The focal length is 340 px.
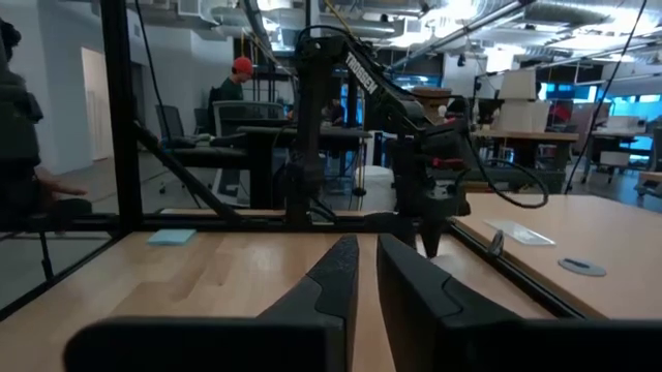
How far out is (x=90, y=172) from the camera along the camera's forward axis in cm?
457.6

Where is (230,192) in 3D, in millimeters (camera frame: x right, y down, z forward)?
(-624, 29, 2032)

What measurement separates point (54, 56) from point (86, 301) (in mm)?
4841

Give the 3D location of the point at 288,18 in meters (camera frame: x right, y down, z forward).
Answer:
(-0.646, -2.413, 4.756)

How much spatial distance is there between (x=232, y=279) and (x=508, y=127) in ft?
8.40

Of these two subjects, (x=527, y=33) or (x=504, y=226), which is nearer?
(x=504, y=226)

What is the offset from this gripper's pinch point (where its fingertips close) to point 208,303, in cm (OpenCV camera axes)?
(-18.4, 14.1, 35.5)

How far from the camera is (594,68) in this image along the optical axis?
5.52 meters

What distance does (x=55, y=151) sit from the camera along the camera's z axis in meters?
4.00

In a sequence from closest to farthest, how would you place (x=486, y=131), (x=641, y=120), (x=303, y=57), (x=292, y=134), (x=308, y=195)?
(x=303, y=57) → (x=308, y=195) → (x=292, y=134) → (x=486, y=131) → (x=641, y=120)

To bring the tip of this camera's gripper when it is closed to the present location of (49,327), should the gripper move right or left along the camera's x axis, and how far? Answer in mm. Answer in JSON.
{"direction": "left", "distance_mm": 351}

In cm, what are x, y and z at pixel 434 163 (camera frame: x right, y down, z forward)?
(15.1, -3.6, 50.3)

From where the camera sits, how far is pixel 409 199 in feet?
1.78

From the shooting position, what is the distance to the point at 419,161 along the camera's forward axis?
527mm

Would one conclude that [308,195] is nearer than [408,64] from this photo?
Yes

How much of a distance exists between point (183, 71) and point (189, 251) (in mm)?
5332

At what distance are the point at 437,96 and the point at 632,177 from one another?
415.2cm

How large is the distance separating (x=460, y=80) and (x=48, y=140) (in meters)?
5.90

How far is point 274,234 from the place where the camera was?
742 millimetres

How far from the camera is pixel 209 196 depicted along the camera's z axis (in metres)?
0.73

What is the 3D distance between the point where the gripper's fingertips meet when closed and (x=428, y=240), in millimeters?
487

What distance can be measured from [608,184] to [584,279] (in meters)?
5.00

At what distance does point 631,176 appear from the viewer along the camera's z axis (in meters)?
4.68

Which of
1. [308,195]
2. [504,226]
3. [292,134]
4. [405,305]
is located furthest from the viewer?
[292,134]

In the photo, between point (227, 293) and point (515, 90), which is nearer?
point (227, 293)

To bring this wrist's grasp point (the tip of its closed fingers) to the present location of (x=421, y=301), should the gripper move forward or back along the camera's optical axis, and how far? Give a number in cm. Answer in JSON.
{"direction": "back", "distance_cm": 4.3}

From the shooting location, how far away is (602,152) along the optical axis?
16.206 ft
